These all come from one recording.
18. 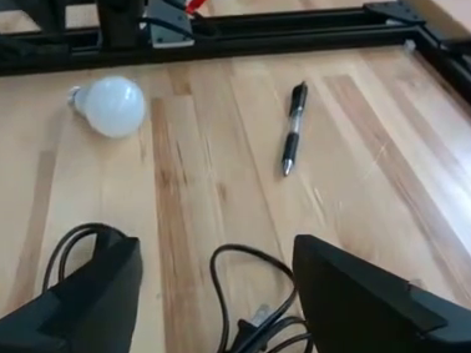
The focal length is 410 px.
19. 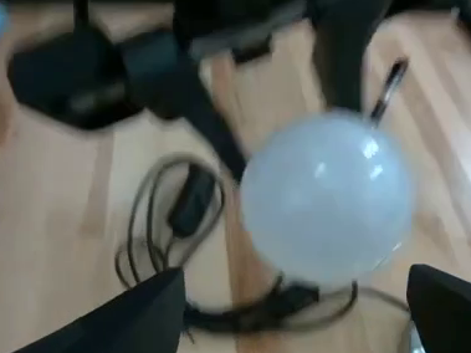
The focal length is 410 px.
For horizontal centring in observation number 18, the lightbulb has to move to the right.
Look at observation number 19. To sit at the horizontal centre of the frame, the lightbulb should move left.
